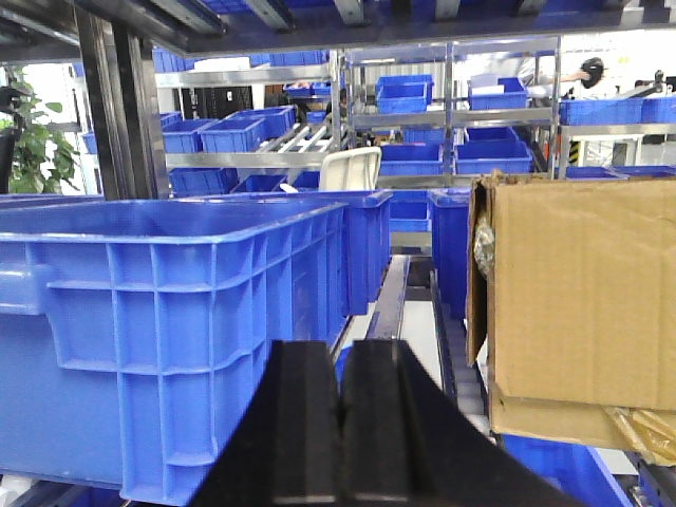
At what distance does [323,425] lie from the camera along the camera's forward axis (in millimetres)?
87

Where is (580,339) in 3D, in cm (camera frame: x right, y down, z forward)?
(16.8, 7.2, 37.0)

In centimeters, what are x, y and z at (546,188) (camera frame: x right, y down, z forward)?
(14.4, -3.4, 36.7)

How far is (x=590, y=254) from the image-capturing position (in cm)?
36.4

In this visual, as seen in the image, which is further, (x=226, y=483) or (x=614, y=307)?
(x=614, y=307)

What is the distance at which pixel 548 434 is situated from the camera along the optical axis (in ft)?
1.288

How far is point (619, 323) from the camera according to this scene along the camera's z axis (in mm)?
362

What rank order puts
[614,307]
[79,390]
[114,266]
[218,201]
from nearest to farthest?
[114,266] < [79,390] < [614,307] < [218,201]

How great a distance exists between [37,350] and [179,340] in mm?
96

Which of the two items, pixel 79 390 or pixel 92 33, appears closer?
pixel 79 390

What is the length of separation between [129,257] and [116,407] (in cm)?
9.4

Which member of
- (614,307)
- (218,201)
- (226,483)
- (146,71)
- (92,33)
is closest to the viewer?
(226,483)

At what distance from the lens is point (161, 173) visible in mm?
1052

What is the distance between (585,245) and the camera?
364 millimetres

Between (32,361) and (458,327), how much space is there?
50.0 centimetres

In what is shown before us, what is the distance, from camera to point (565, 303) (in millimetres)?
370

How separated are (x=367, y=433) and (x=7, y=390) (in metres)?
0.343

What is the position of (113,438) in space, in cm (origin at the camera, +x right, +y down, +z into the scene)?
(-13.8, 12.3, 31.9)

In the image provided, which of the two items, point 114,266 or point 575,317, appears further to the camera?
point 575,317

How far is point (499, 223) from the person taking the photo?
0.378 m

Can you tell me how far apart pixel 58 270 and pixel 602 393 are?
36.3cm

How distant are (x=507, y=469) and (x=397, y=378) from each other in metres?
0.031

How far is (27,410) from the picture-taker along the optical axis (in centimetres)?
33.4
